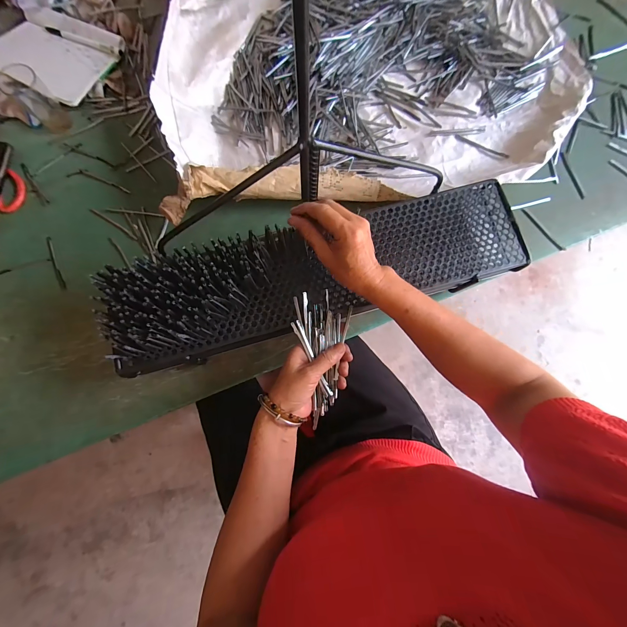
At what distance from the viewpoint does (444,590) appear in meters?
0.192

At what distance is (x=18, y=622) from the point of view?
0.931 meters

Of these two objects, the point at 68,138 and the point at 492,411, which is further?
the point at 68,138

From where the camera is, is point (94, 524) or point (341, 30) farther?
point (94, 524)

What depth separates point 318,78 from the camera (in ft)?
1.720

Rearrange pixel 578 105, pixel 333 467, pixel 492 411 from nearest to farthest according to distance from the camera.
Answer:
pixel 492 411, pixel 333 467, pixel 578 105

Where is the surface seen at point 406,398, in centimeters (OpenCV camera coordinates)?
(16.8, 15.3, 50.0)

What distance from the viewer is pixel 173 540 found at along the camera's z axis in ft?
3.113

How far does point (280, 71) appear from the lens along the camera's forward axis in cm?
53.6

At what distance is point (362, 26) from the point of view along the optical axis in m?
0.552

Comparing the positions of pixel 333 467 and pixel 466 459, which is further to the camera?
pixel 466 459

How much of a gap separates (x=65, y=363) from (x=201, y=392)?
22.3cm

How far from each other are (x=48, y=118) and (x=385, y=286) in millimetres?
684

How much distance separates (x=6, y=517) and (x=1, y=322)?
39.35 inches

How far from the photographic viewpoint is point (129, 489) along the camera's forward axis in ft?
3.286

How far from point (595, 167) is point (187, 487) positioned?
1.429 m

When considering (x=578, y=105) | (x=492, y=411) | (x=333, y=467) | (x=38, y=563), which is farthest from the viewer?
(x=38, y=563)

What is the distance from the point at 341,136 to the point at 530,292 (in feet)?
3.588

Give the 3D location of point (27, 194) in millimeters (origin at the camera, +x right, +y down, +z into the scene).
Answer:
(-506, -211, 492)

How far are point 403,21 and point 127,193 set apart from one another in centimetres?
63.8

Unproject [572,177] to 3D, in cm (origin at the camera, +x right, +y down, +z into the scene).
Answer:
(50.1, -26.4, 53.8)

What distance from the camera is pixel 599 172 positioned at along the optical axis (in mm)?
543

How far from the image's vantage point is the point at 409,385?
1034mm
